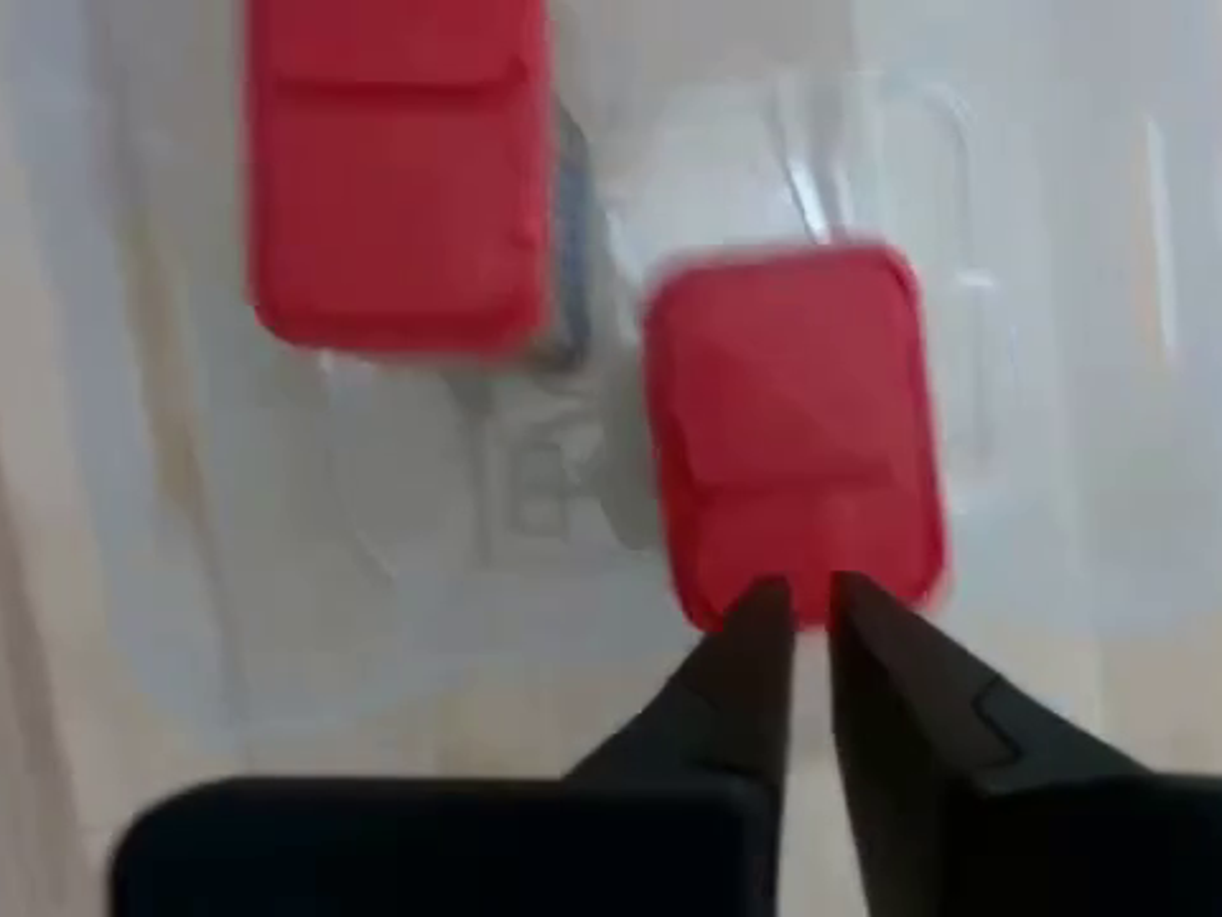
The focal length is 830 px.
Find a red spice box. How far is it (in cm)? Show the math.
Pixel: (795, 424)
Edges: (654, 453), (932, 420)
Size in pixels = √((932 − 654)² + (453 − 420)²) = 280 px
True size ≈ 4.6 cm
Depth = focal length × true size ÷ size in pixels = 830 × 4.6 ÷ 280 = 13.6 cm
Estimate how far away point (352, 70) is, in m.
0.128
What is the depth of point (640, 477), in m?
0.222
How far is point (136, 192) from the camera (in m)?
0.208
